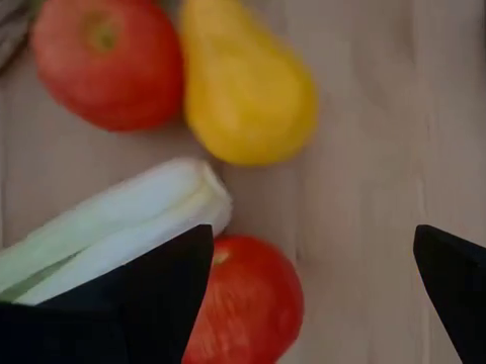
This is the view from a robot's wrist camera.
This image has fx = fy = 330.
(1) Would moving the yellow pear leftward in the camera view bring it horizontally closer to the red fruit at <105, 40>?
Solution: Yes
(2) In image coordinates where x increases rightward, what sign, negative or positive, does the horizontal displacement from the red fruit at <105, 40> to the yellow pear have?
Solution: Positive
